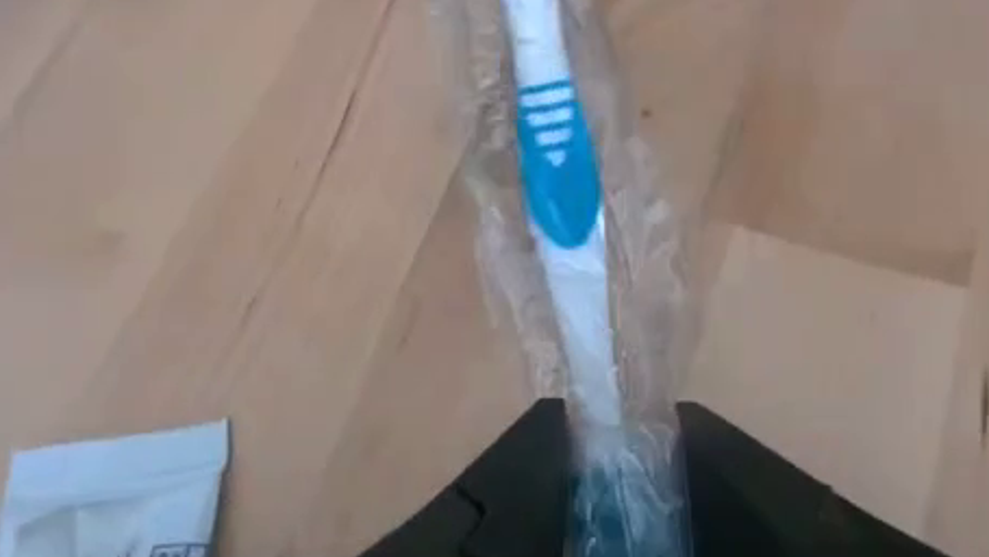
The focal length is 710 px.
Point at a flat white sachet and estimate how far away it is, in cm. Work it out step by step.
Location: (114, 497)
Edges: (3, 493), (220, 493)
Apparent size = 220 − 3 = 217 px
Physical size ≈ 3.4 cm
Depth = focal length × physical size / apparent size = 710 × 3.4 / 217 = 11.1 cm
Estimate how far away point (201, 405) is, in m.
0.115
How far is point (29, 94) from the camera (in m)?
0.139
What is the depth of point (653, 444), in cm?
10.4
